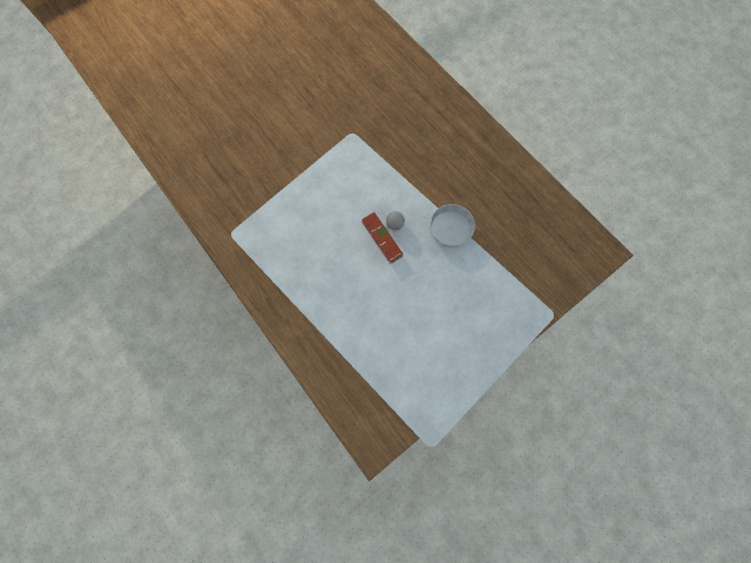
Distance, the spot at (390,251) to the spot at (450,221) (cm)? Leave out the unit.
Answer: 16.3
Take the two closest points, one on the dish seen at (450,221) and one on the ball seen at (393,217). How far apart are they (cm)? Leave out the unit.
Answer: 5.7
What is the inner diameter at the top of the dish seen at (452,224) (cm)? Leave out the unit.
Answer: 9.8
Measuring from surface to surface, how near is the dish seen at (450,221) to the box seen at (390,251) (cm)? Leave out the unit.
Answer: 8.0
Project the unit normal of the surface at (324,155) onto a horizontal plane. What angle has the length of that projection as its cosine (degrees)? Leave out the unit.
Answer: 87
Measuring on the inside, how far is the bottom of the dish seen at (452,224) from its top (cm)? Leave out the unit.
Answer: 2.4
